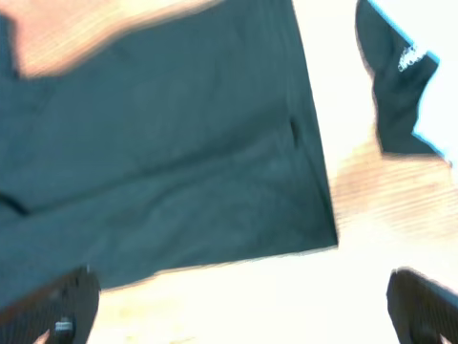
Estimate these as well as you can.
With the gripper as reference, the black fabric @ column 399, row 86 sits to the right.
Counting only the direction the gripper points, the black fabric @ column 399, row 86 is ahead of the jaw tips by 23cm.
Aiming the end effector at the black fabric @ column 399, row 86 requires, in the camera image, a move up.
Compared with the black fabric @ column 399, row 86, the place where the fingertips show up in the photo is lower.
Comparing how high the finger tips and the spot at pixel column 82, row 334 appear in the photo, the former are higher.
